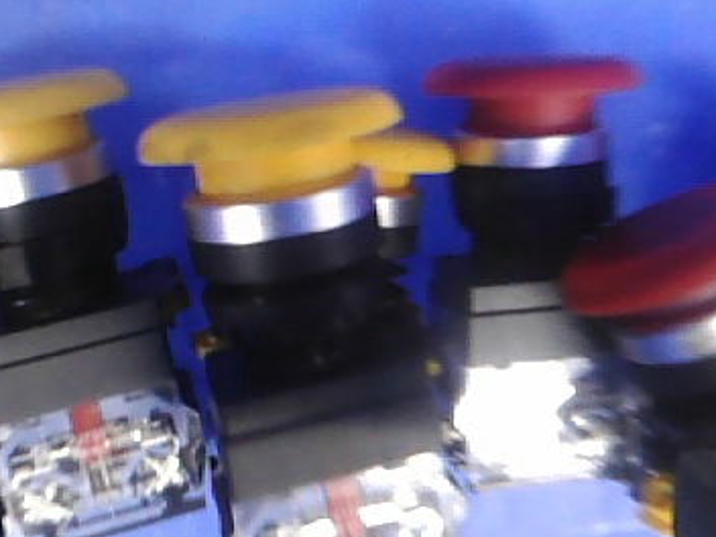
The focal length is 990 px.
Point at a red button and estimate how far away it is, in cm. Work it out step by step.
Pixel: (529, 96)
Endpoints: (533, 59), (535, 134)
Apparent span = sqrt((535 - 533)^2 + (134 - 59)^2) = 75 px
Real span ≈ 1.3 cm
Distance = focal length * real span / apparent span = 990 * 1.3 / 75 = 17.2 cm
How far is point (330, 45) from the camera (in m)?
0.193
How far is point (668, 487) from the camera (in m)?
0.174
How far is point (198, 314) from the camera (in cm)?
18.4
